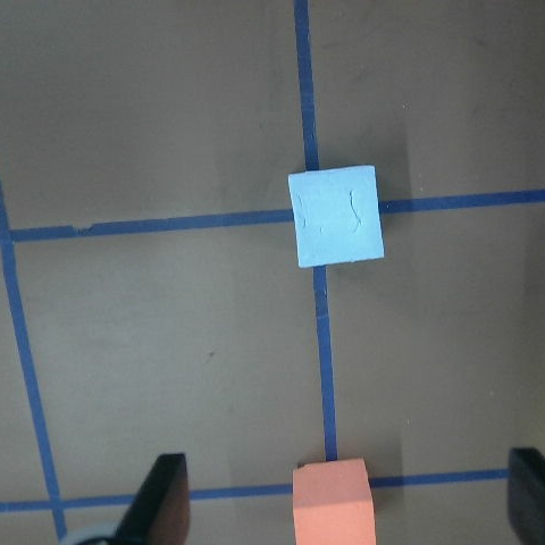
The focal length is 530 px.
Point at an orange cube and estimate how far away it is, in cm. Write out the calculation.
Pixel: (332, 493)
Edges: (293, 506), (371, 501)
Apparent span = √((371 − 293)² + (506 − 501)²) = 78 px
Actual span ≈ 6.0 cm
Depth = focal length × actual span / apparent span = 530 × 6.0 / 78 = 40.8 cm
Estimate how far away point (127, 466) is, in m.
0.426
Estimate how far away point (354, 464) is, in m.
0.425
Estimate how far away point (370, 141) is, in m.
0.375
